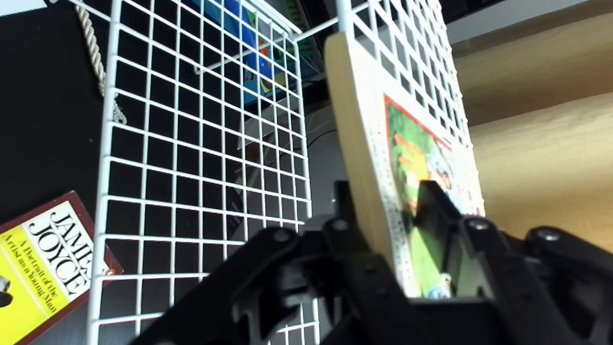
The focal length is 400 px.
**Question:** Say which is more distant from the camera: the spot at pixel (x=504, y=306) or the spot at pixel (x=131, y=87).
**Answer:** Seen from the camera, of the spot at pixel (x=504, y=306) and the spot at pixel (x=131, y=87) the further one is the spot at pixel (x=131, y=87).

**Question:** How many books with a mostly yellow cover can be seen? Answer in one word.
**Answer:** One

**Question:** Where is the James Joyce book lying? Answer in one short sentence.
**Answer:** It is lying on the dark surface next to the white wire rack.

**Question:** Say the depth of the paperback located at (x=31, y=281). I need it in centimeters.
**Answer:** The distance between the lens and the paperback located at (x=31, y=281) is 37.8 centimeters.

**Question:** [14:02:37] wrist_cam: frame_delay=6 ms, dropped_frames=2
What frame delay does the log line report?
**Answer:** 6 ms

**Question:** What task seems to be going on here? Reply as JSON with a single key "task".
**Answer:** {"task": "putting a book into a white wire rack or taking it out"}

